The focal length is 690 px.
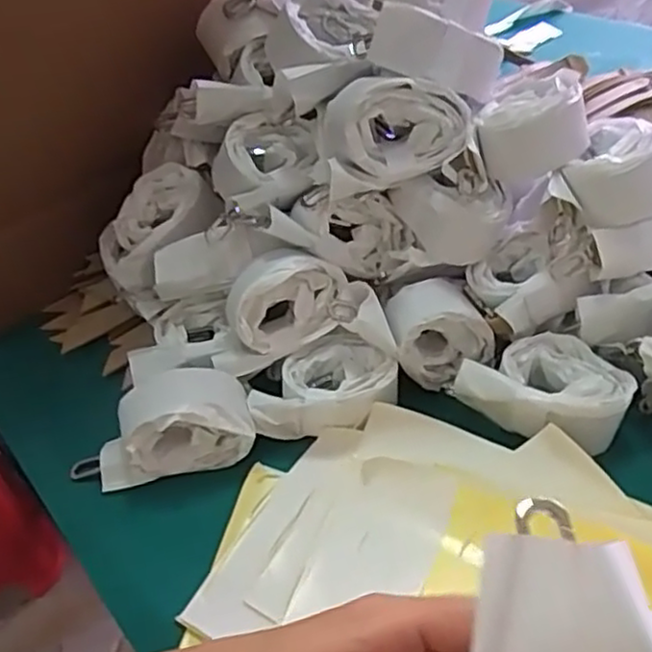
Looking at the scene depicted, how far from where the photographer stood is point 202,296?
23.39 inches

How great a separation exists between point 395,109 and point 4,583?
1.03 meters

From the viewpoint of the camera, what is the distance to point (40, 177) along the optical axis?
60.2 centimetres

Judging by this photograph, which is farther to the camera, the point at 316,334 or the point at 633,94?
the point at 633,94

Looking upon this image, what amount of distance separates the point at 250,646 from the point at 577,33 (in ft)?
4.34

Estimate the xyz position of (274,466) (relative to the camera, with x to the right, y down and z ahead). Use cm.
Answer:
(-3.8, 10.4, 51.3)

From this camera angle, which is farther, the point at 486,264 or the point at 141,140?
the point at 141,140

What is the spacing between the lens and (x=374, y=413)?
519 mm

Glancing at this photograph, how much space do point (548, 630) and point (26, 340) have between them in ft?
1.95

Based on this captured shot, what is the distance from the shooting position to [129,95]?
0.61 metres

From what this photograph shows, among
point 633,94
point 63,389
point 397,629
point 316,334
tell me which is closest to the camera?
point 397,629

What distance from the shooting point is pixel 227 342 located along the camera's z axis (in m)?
0.57

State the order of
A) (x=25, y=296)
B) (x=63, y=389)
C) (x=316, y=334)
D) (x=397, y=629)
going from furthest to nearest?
(x=25, y=296) > (x=63, y=389) > (x=316, y=334) > (x=397, y=629)

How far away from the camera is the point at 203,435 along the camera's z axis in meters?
0.51

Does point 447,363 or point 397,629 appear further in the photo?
point 447,363

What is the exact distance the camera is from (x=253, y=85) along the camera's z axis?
55.4 centimetres

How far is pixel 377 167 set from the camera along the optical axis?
0.49 meters

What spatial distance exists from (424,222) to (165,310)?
23.3 cm

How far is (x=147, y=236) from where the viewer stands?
1.928 ft

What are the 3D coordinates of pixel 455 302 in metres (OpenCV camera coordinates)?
(0.098, -0.018, 0.522)

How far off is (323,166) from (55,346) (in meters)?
0.32

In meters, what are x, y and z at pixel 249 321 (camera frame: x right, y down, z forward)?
(-0.058, -0.004, 0.521)

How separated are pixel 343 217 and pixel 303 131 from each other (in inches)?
3.51
